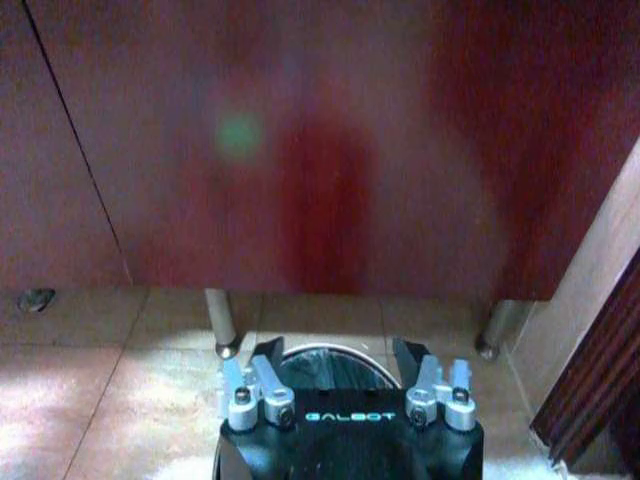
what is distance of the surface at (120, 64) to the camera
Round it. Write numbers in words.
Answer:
Forty centimetres
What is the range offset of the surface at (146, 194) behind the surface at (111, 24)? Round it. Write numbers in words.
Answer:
Twelve centimetres
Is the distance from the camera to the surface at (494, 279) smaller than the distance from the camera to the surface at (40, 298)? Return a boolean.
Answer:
True
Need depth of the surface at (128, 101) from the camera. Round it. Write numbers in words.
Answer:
Forty-three centimetres
